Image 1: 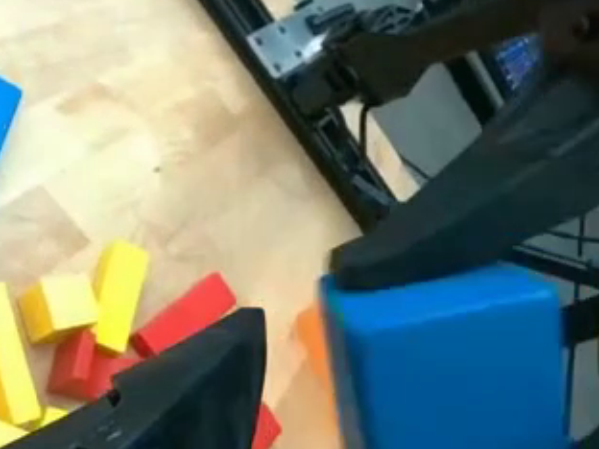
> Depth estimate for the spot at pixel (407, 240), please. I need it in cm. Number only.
9.4
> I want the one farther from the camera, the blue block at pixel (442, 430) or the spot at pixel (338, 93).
spot at pixel (338, 93)
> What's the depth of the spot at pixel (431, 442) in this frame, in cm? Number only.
8.1
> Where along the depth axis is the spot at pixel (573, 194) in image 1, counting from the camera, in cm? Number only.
9.2
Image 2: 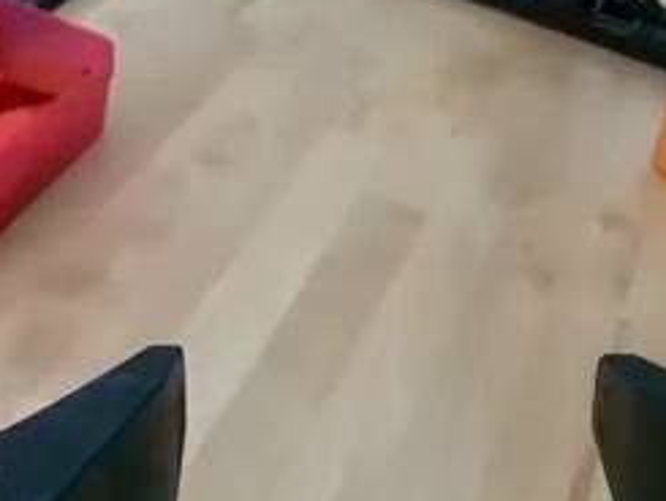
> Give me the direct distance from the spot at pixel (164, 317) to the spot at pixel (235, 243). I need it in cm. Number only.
7.4
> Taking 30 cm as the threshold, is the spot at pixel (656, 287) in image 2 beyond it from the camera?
yes
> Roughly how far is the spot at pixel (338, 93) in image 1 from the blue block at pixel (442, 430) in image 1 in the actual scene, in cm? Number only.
58.7
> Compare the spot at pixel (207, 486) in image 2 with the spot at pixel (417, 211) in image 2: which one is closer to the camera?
spot at pixel (207, 486) in image 2
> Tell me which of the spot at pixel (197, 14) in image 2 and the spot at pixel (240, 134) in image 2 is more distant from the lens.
spot at pixel (197, 14) in image 2
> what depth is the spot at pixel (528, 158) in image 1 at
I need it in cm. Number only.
9.6
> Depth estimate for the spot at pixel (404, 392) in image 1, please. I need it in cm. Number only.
8.0
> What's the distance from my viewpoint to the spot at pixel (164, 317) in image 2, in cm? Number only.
51.6
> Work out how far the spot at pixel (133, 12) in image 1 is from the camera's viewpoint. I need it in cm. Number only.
56.3
